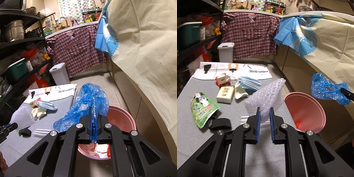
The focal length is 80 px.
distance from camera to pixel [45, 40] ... 982 mm
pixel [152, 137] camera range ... 218 mm
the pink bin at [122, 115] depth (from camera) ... 343 mm
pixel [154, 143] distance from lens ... 194 mm
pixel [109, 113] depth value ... 389 mm
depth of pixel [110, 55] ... 445 mm
